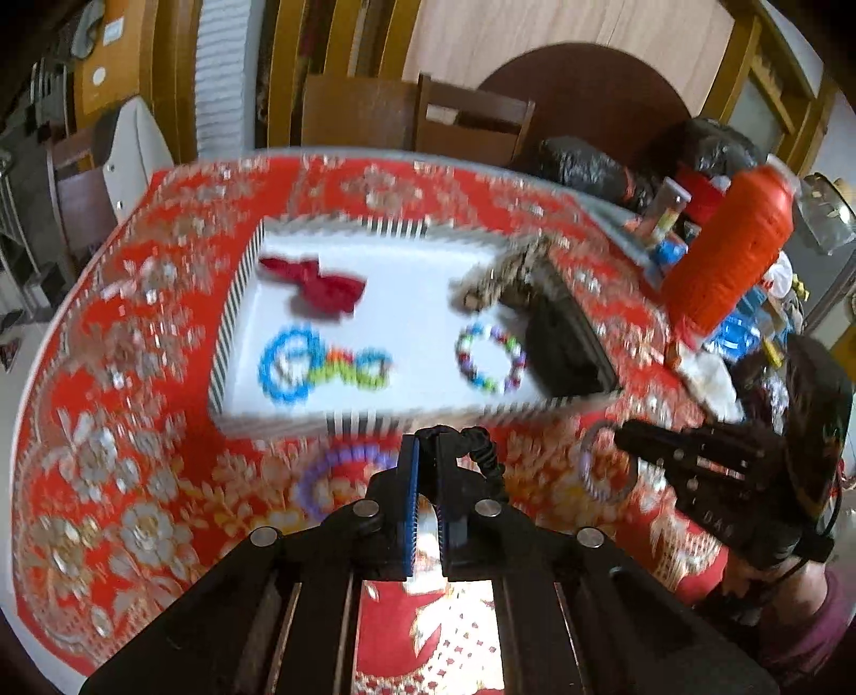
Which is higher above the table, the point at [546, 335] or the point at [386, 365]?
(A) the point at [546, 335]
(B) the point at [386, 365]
(A)
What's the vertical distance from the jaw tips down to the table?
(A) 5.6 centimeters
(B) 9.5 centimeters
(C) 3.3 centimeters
(B)
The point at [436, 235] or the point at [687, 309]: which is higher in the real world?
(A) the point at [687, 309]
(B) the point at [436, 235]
(A)
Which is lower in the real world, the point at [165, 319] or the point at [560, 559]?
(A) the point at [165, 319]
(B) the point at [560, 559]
(A)
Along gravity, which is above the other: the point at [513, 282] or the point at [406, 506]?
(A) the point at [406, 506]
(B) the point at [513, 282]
(A)
